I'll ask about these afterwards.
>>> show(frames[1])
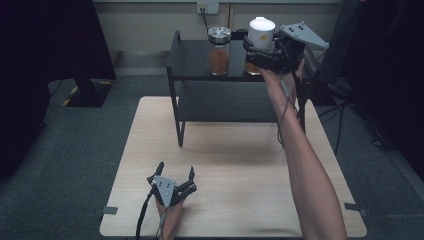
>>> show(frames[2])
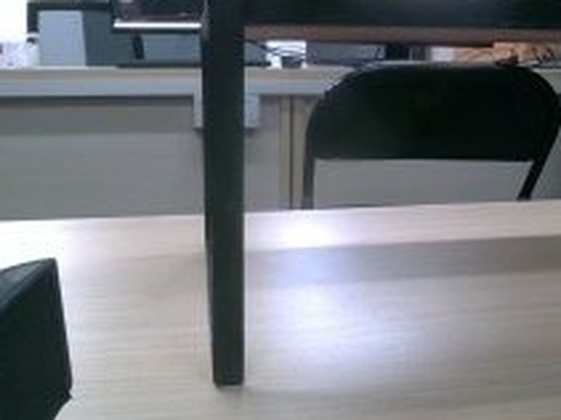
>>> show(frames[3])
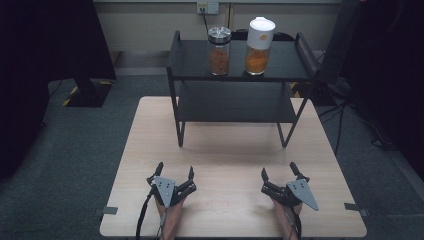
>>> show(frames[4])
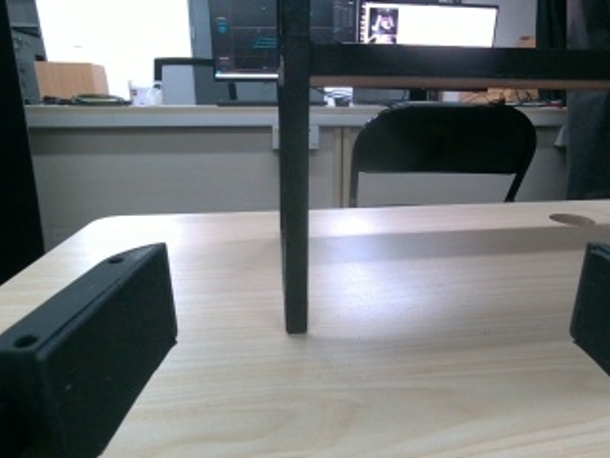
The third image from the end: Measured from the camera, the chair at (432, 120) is 0.939 m away.
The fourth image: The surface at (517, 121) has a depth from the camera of 0.902 m.
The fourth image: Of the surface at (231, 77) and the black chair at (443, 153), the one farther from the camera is the surface at (231, 77).
